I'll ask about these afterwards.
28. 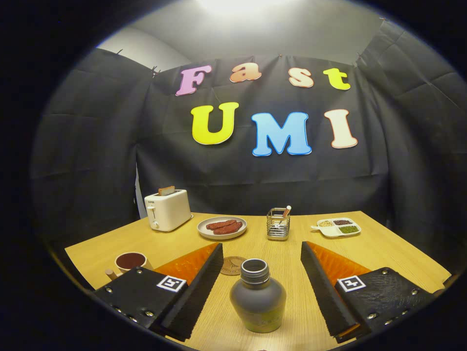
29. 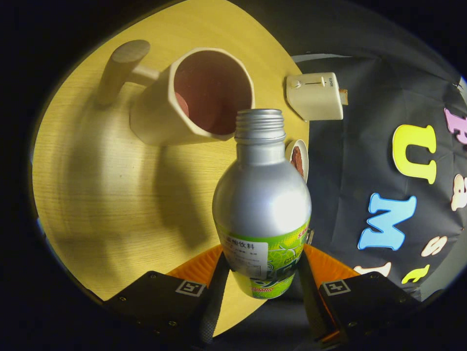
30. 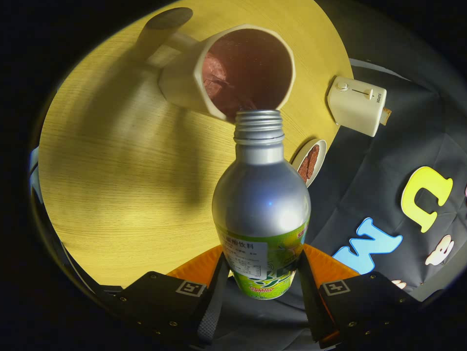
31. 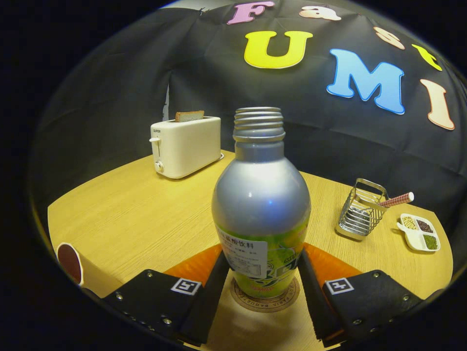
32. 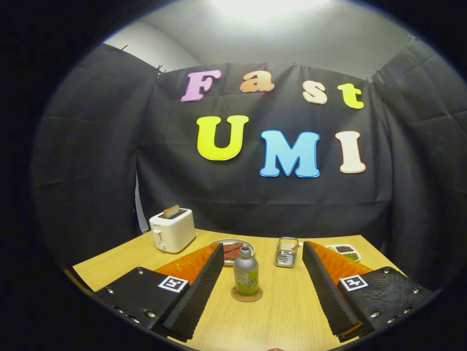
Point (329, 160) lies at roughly 741 mm from the camera.
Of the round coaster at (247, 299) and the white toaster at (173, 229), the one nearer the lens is the round coaster.
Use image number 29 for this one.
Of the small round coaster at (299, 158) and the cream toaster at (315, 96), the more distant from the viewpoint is the small round coaster.
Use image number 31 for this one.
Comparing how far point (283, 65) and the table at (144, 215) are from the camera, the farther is point (283, 65).
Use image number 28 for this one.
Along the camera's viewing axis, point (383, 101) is 525 mm out.
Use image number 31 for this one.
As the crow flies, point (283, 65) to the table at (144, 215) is 727 mm.
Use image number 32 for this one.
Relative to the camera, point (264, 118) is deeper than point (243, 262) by 548 mm.
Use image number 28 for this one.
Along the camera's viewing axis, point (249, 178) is 876 mm out.
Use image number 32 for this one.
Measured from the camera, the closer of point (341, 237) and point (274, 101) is point (341, 237).
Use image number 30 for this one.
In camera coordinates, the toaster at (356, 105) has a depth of 307 mm.
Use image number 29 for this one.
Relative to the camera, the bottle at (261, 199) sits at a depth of 76 mm.
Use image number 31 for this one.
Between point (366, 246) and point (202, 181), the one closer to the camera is point (366, 246).
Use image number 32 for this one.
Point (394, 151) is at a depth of 559 mm.
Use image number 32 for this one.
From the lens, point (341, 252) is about 446 mm away.
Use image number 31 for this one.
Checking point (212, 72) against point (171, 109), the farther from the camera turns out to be point (171, 109).
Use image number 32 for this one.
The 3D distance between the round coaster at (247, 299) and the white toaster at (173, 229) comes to 411 mm.
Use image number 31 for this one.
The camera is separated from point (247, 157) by 83 mm.
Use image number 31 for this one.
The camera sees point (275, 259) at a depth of 86 mm.
